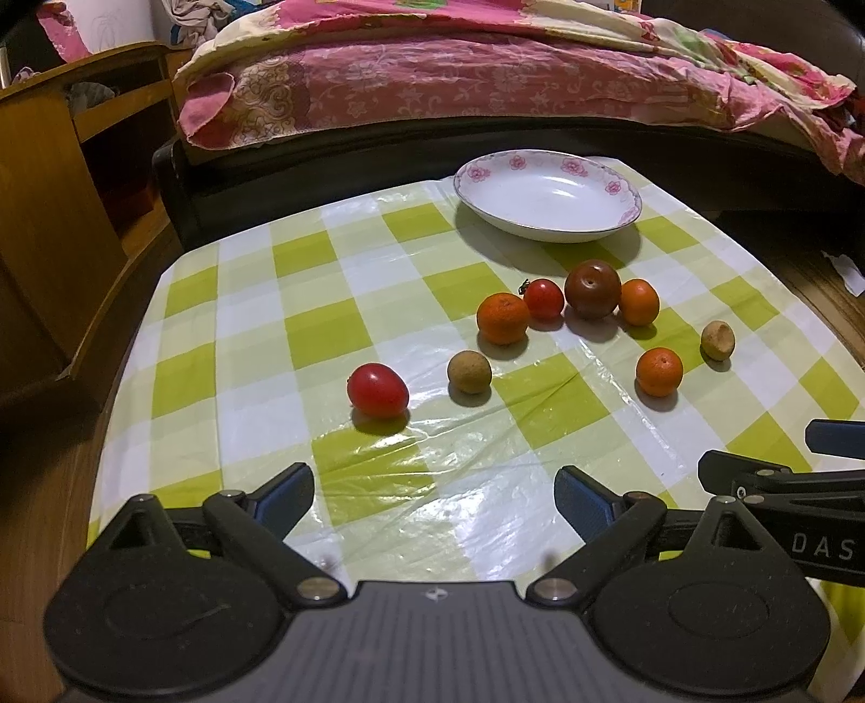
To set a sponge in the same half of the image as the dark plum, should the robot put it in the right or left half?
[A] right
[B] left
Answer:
A
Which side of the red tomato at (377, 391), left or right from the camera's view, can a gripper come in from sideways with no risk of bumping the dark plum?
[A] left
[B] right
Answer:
A
